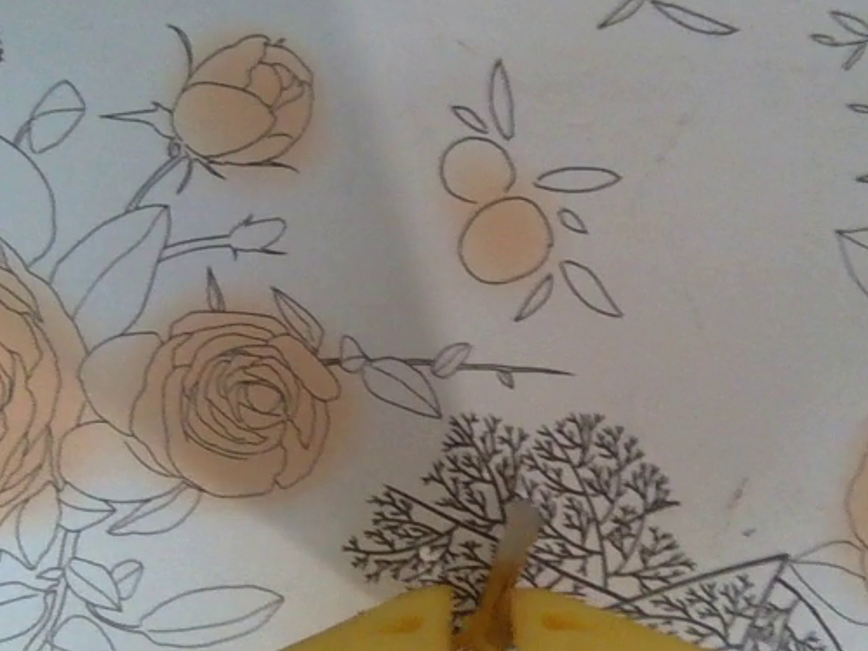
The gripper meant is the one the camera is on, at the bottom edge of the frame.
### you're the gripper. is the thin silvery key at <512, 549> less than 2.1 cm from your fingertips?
yes

